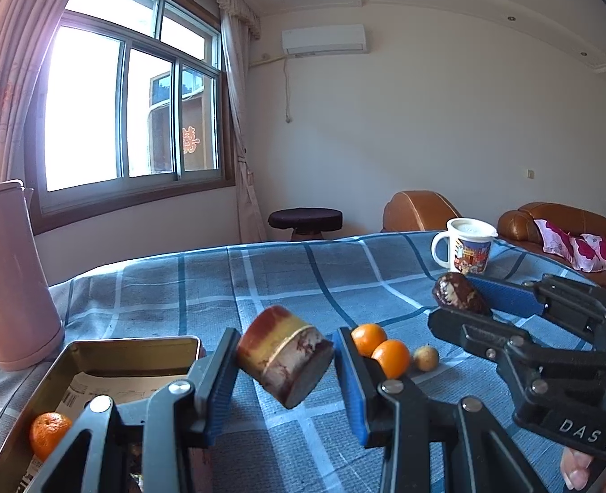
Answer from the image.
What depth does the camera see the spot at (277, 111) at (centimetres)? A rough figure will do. Maybe 241 cm.
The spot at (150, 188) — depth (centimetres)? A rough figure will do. It's 140 cm away.
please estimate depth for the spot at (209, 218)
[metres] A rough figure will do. I'd say 2.02 m.
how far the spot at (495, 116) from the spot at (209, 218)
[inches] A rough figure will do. Roughly 111 in in a straight line.
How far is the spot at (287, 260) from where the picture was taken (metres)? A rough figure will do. It's roughly 0.43 m from the lens.
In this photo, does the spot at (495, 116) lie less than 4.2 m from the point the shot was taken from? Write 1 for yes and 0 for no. 1
